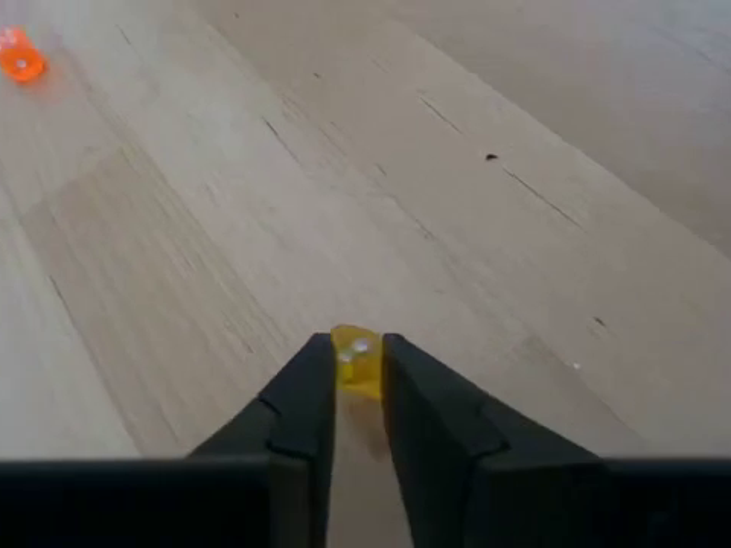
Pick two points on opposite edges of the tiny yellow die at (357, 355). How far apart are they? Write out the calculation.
Physical size ~ 1.7 cm
Edges: (357, 326), (357, 395)
Apparent size = 395 - 326 = 69 px
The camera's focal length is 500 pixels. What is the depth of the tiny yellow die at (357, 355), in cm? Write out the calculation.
Distance from the camera = focal length * physical size / apparent size = 500 * 1.7 / 69 = 12.3 cm
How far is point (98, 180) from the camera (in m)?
0.162
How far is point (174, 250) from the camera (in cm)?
14.6
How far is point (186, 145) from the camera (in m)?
0.160
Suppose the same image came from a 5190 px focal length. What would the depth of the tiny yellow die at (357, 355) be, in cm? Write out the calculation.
Distance from the camera = focal length * physical size / apparent size = 5190 * 1.7 / 69 = 127.9 cm
